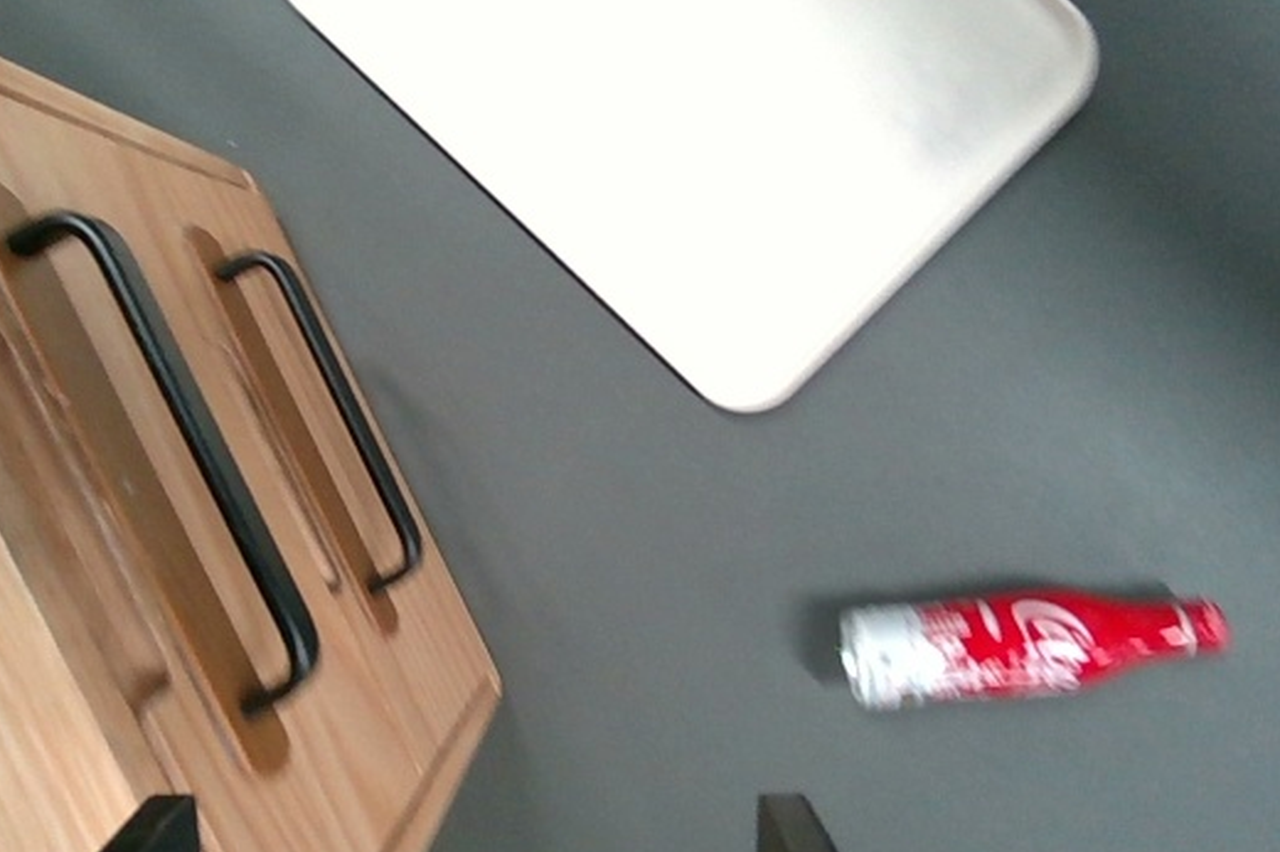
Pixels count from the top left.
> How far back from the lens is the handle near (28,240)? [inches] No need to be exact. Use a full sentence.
The handle near (28,240) has a depth from the camera of 11 in.
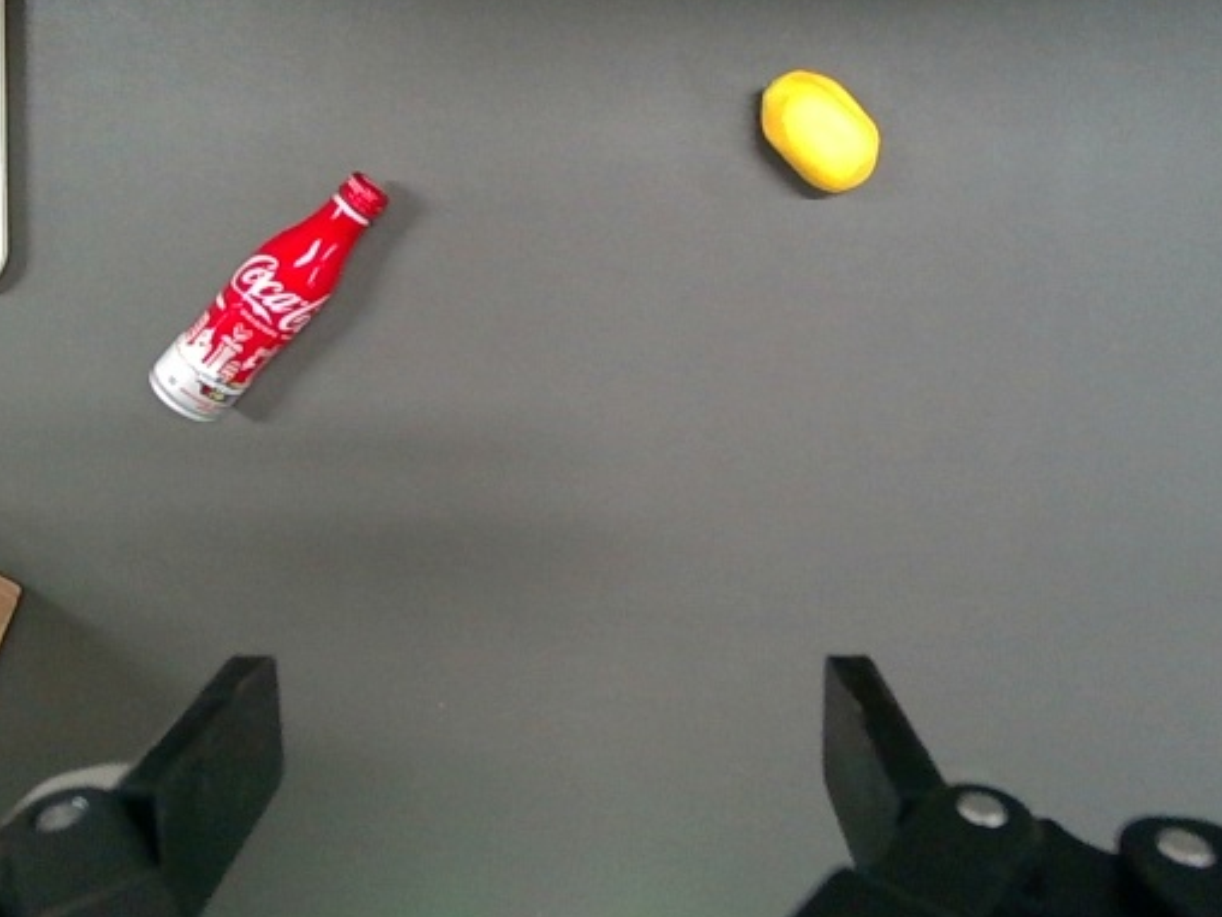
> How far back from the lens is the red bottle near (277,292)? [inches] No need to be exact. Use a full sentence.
The red bottle near (277,292) has a depth from the camera of 22 in.
